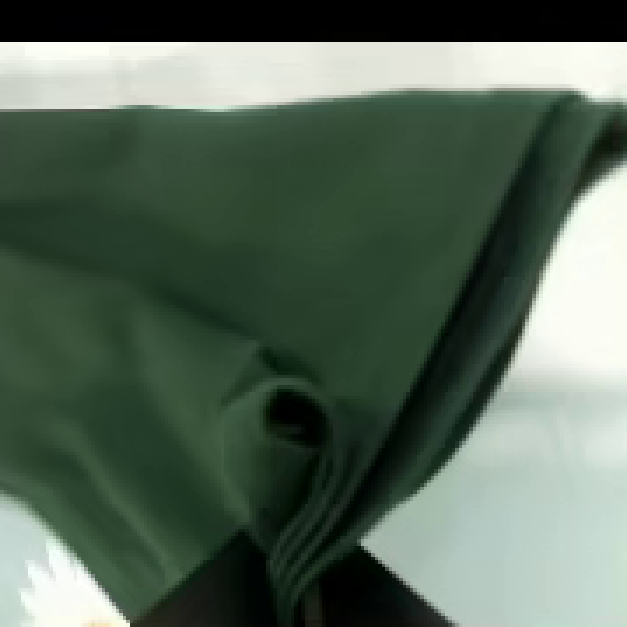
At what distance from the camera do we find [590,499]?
238 mm

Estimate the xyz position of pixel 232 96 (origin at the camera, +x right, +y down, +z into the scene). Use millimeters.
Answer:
(-25, -67, 255)

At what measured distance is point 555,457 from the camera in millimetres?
239

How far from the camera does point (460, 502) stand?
0.849 ft

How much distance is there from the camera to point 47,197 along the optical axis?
25.3cm

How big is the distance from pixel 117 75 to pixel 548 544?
0.677 feet

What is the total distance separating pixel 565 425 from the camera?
9.25 inches

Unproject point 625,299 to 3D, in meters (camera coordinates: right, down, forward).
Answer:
(0.082, -0.003, 0.216)

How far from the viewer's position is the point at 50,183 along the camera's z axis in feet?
0.83

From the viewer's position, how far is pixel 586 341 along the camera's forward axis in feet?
0.73

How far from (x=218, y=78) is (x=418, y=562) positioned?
172mm

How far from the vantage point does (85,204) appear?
248 millimetres

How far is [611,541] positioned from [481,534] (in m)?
0.04

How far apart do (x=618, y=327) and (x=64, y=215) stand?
0.17 m

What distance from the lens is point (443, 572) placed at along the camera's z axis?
0.27m

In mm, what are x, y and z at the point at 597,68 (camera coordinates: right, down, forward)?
(69, -60, 206)

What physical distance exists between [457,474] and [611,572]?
5.4 centimetres

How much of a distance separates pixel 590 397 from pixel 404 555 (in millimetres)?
89
